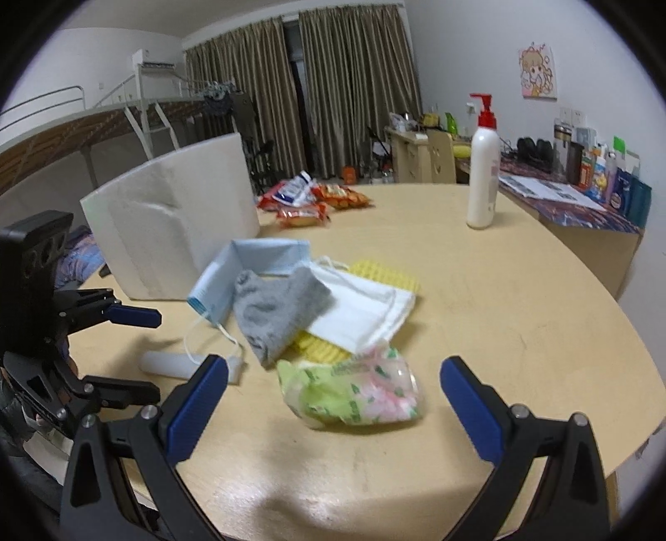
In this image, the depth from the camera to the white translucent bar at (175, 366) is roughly eighteen centimetres.
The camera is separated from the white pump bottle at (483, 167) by twenty-seven centimetres.
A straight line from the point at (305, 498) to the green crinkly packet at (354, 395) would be seven centimetres long.
